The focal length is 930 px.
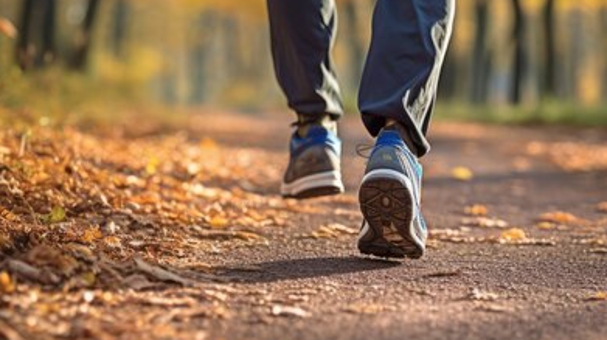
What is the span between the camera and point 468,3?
3089 centimetres

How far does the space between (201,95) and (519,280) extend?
46.1 meters

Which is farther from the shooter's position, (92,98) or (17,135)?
(92,98)

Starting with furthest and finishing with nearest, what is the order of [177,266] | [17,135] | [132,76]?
[132,76] → [17,135] → [177,266]

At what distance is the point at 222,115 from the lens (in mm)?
17866

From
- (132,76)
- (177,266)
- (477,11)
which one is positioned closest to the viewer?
(177,266)

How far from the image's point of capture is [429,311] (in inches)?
85.5

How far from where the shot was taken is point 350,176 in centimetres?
568

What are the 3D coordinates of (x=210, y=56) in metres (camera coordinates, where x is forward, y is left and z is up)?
(52.31, 5.19, 6.34)

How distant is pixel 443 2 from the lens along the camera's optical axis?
2.80 metres

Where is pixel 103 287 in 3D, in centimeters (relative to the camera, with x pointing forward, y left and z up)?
(229, 48, -28)

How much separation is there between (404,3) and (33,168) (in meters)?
1.68

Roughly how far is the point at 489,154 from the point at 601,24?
86.2 feet

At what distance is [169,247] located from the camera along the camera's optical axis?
2.90 meters

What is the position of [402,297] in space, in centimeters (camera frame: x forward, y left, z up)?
(231, -25, -32)

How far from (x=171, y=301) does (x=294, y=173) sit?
0.99m

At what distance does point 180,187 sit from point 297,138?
1.23m

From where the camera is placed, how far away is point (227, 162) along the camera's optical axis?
6078mm

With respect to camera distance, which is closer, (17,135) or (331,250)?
(331,250)

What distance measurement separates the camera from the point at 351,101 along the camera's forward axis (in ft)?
69.6

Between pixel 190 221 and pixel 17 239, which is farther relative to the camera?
pixel 190 221

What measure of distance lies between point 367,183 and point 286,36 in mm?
768

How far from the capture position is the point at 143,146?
6093mm
